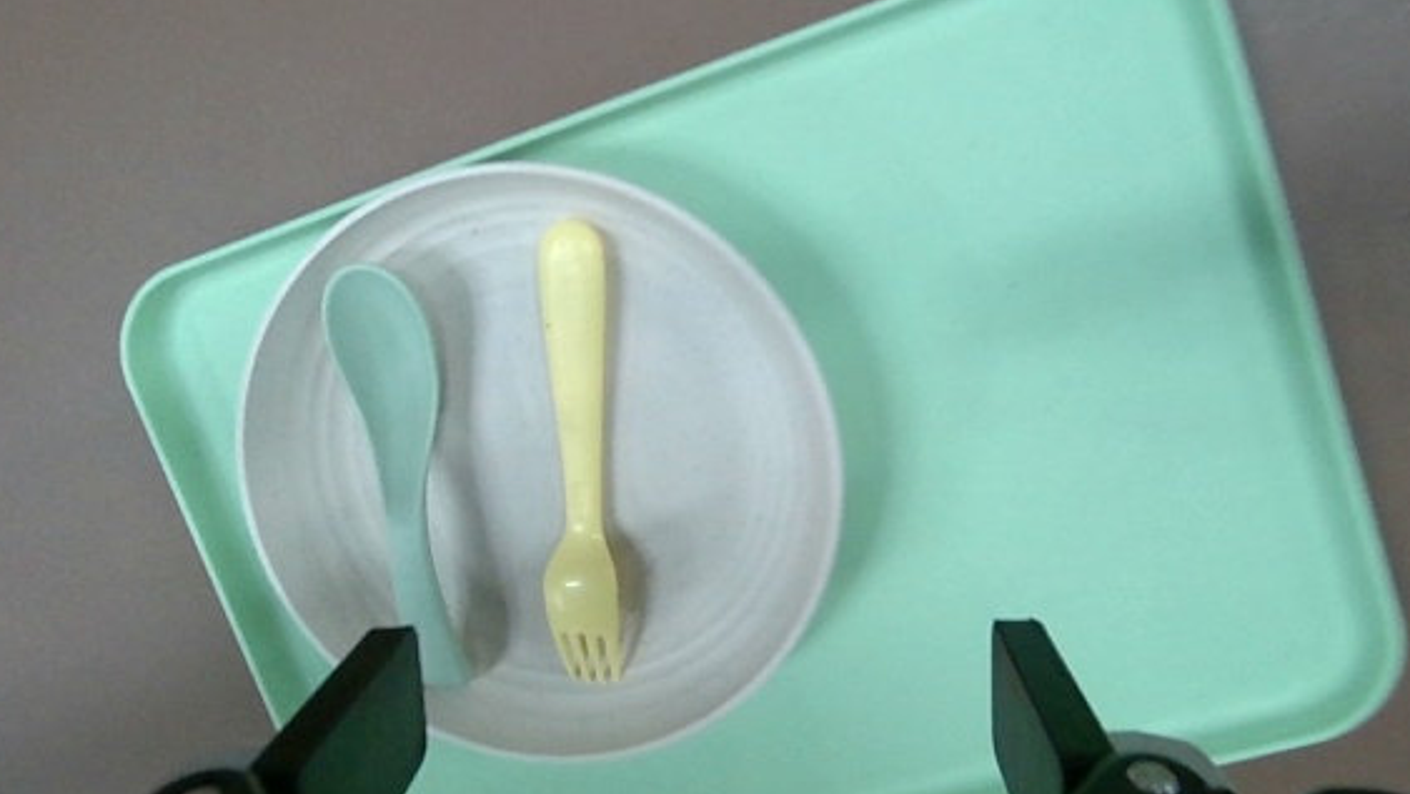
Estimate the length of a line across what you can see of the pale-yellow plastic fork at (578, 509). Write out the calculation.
True size ≈ 15.6 cm
Opposite edges: (565, 221), (586, 679)
Apparent size = √((586 − 565)² + (679 − 221)²) = 458 px
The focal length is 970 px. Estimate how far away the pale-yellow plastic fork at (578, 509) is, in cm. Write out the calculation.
Distance = focal length × true size ÷ apparent size = 970 × 15.6 ÷ 458 = 33.0 cm
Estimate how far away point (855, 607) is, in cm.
32.7
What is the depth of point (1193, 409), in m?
0.30
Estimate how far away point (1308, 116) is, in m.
0.29
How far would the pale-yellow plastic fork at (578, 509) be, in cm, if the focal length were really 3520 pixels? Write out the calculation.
Distance = focal length × true size ÷ apparent size = 3520 × 15.6 ÷ 458 = 119.9 cm
